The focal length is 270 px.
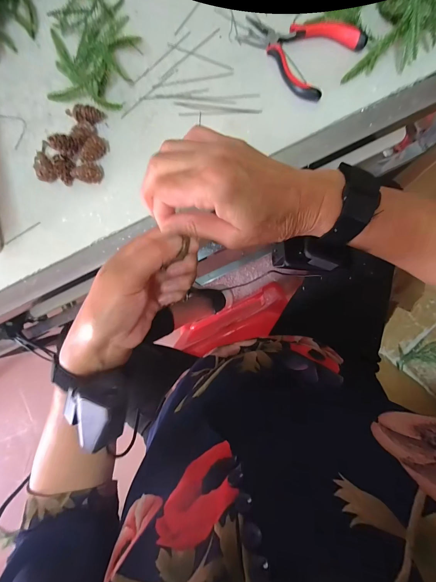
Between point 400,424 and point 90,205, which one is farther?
point 90,205

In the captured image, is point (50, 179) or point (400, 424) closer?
point (400, 424)

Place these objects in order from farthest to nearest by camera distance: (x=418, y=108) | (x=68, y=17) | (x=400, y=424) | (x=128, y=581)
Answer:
(x=68, y=17), (x=418, y=108), (x=400, y=424), (x=128, y=581)

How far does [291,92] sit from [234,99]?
0.067m

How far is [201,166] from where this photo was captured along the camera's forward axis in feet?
0.590

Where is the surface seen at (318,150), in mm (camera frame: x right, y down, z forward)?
(116, -162, 316)

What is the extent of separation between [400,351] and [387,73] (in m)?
0.963

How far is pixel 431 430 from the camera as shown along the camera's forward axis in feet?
0.597

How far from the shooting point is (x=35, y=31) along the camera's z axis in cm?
35.8

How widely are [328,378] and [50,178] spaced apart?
0.417m

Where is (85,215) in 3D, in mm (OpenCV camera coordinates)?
(-168, -96, 349)

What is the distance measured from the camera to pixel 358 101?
0.316 m

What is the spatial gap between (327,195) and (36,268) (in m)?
0.355

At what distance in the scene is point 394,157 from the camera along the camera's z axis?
0.523m

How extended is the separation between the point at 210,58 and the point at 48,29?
0.219 metres

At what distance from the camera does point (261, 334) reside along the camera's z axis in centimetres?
57.3

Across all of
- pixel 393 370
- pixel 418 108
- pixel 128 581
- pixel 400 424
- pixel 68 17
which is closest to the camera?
pixel 128 581

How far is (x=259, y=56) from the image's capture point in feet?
1.068

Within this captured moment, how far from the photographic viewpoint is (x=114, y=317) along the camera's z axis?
210 millimetres

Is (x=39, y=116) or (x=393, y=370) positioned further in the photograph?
(x=393, y=370)

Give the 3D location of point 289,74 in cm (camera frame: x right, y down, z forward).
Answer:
(8.3, -25.2, 32.0)

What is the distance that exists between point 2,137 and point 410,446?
21.30 inches

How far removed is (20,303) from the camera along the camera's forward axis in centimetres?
36.4
